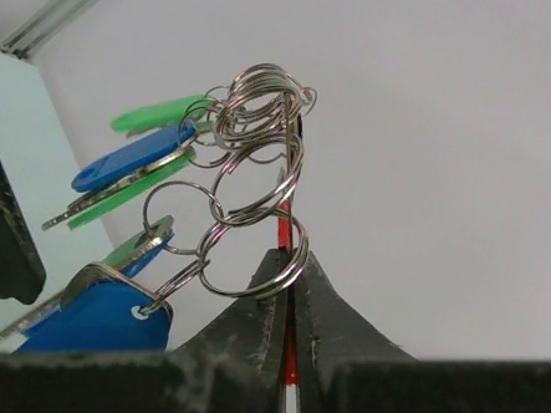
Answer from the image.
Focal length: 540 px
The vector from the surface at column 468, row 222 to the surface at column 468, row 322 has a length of 0.115 m.
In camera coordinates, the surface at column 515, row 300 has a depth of 0.586 m.
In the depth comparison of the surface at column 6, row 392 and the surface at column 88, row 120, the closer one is the surface at column 6, row 392.
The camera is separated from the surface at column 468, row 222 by 0.609 m.
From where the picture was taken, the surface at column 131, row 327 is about 0.116 m away.
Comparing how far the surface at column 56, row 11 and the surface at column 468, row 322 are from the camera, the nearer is the surface at column 468, row 322.
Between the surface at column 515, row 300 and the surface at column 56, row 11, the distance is 0.763 m.
